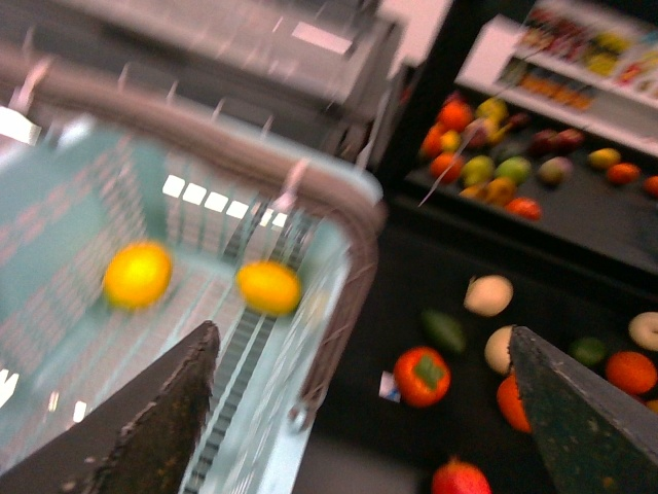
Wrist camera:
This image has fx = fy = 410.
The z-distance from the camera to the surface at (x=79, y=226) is 37 cm.
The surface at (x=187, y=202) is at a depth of 43 cm.
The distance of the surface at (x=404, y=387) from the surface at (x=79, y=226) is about 52 cm.
